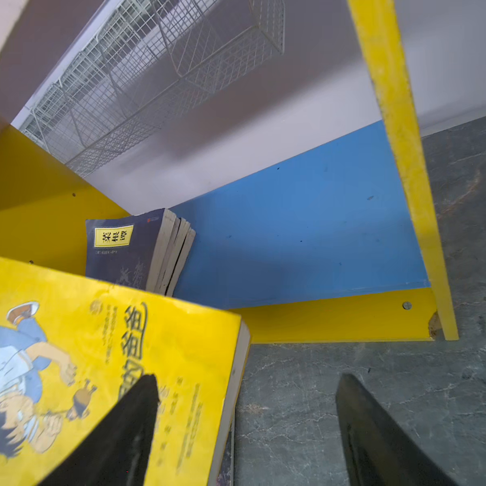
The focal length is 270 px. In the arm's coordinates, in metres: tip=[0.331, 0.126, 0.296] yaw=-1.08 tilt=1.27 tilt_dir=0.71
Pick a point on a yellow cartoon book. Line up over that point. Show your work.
Yellow cartoon book: pixel (48, 339)
Spot straight below the gripper: (405, 457)
Error right in the image ≈ -0.147 m
Error up in the image ≈ 0.047 m
Image right, in the arm's axes = (cos(yaw), sin(yaw)) = (cos(-1.08), sin(-1.08)) = (0.471, -0.882)
Image up, in the arm's axes = (-sin(yaw), cos(yaw)) = (0.882, 0.471)
Move = error right · image right + error up · image up = -0.147 · (0.471, -0.882) + 0.047 · (0.882, 0.471) = (-0.028, 0.152) m
New position = tip + move = (0.331, 0.126) + (-0.028, 0.152) = (0.303, 0.278) m
Distance to move = √((-0.028)² + 0.152²) = 0.155 m
Already lined up (within 0.02 m)? 0.155 ≥ 0.02, so no
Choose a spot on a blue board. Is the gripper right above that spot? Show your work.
Blue board: pixel (305, 231)
Spot straight below the gripper: (405, 457)
Error right in the image ≈ -0.009 m
Error up in the image ≈ 0.176 m
Image right, in the arm's axes = (cos(yaw), sin(yaw)) = (cos(-1.08), sin(-1.08)) = (0.471, -0.882)
Image up, in the arm's axes = (-sin(yaw), cos(yaw)) = (0.882, 0.471)
Move = error right · image right + error up · image up = -0.009 · (0.471, -0.882) + 0.176 · (0.882, 0.471) = (0.151, 0.091) m
New position = tip + move = (0.331, 0.126) + (0.151, 0.091) = (0.482, 0.217) m
Distance to move = √(0.151² + 0.091²) = 0.176 m
Lined up (within 0.02 m)? 0.176 ≥ 0.02, so no
